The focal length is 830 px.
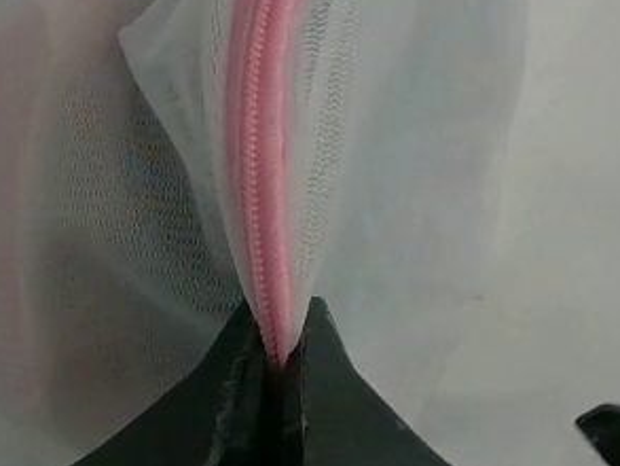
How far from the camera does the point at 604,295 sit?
20.98 inches

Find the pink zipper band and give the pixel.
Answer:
[269,70]

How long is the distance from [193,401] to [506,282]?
0.35m

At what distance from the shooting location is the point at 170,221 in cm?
15.0

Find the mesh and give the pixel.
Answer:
(392,28)

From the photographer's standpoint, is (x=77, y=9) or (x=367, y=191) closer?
(x=77, y=9)

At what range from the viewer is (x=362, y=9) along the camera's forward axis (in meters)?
0.15

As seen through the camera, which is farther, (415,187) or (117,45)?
(415,187)

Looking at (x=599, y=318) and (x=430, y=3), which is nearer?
(x=430, y=3)

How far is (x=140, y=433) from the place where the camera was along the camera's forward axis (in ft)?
0.30

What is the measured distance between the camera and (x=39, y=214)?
0.16m

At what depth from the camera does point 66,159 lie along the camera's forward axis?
158 mm

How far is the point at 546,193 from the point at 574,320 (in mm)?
91

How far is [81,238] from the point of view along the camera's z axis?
161mm

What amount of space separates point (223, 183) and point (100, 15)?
0.06m

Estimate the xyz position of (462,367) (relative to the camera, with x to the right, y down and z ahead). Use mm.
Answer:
(76, 66, 411)

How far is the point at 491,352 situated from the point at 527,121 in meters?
0.12

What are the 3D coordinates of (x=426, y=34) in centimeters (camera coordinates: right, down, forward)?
(2.6, -4.4, 18.1)

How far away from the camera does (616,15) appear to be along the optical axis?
0.51 metres
